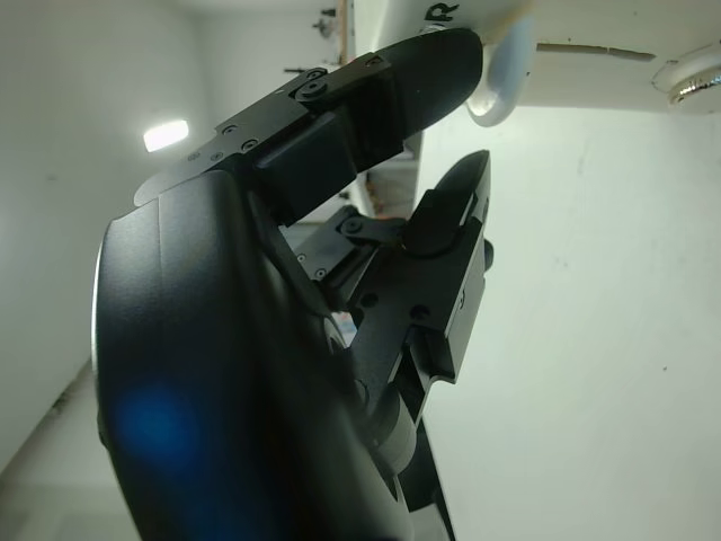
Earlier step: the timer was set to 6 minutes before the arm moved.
the spot at pixel (x=554, y=113) further from lens than the spot at (x=503, y=81)
True or false?
true
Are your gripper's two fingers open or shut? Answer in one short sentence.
The two fingers are open, with a gap between their tips.
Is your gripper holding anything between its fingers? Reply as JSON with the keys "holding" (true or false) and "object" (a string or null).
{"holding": false, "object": null}
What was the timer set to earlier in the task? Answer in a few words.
6 minutes
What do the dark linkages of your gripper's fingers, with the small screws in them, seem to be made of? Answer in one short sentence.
They seem to be made of black-coated metal.
